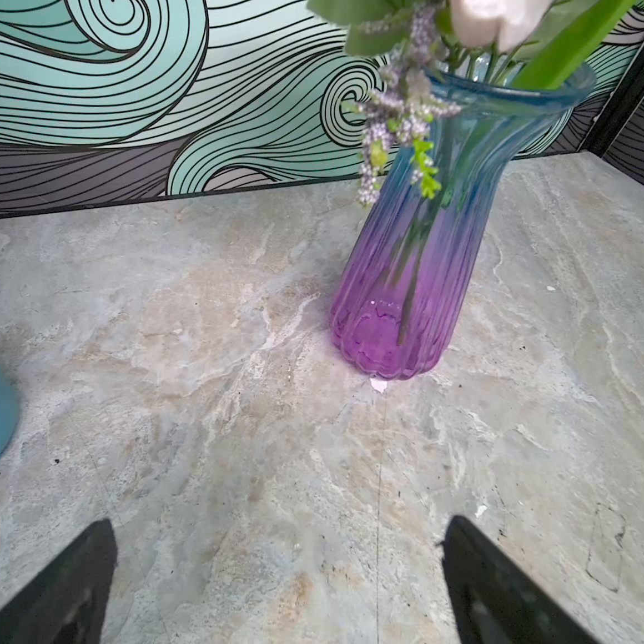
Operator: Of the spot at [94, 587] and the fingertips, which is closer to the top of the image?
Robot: The fingertips.
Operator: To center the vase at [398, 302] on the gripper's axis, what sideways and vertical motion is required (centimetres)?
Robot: Right 8.7 cm, then down 2.5 cm.
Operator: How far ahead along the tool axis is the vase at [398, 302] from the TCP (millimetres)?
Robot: 184 mm.
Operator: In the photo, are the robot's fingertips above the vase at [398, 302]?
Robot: No.
